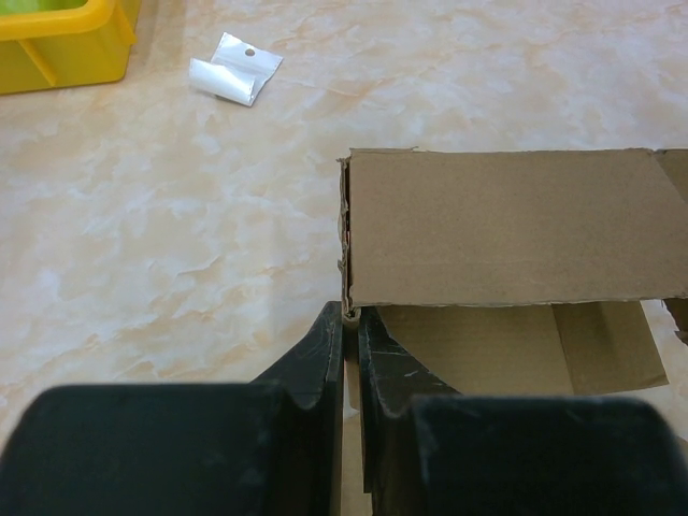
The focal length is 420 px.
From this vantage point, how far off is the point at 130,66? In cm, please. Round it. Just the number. 35
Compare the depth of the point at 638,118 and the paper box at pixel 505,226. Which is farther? point at 638,118
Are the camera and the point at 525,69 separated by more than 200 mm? Yes.
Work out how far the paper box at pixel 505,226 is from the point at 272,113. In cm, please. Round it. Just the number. 24
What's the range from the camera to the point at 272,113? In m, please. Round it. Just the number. 0.32
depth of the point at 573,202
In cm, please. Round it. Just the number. 13
